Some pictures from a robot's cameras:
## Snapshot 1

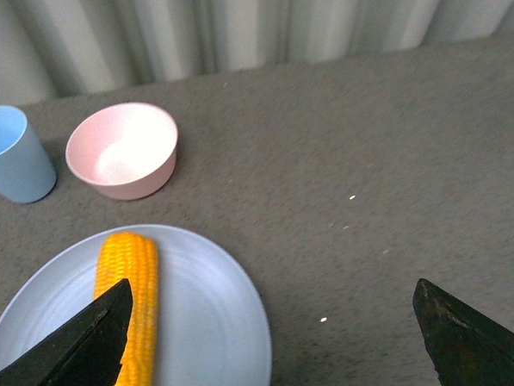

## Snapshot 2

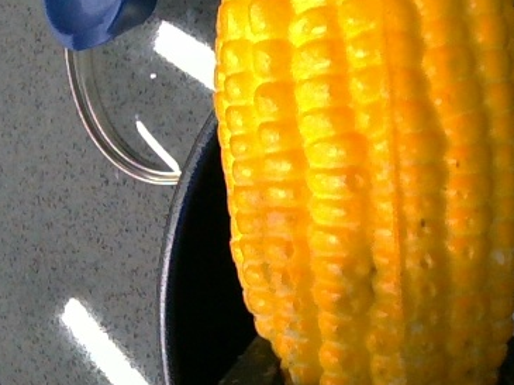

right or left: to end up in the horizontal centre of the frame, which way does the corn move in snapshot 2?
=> left
